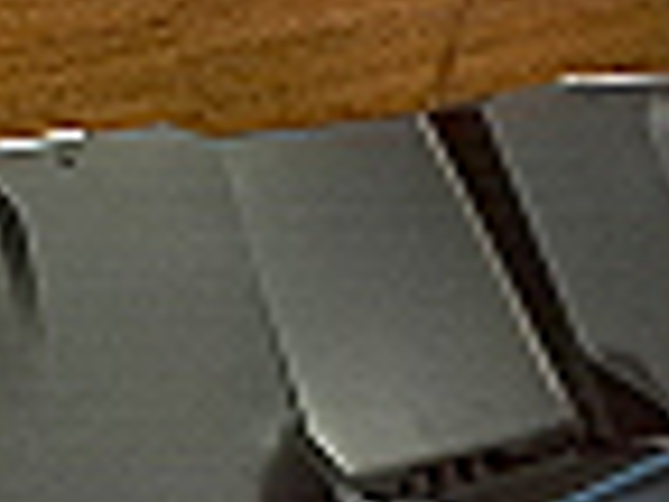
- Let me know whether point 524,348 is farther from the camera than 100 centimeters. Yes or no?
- no
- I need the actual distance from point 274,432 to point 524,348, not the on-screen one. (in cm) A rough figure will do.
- around 19 centimeters
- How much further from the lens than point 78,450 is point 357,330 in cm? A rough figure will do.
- around 11 centimeters
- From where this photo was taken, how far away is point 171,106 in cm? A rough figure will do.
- around 57 centimeters
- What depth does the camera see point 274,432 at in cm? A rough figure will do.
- around 44 centimeters
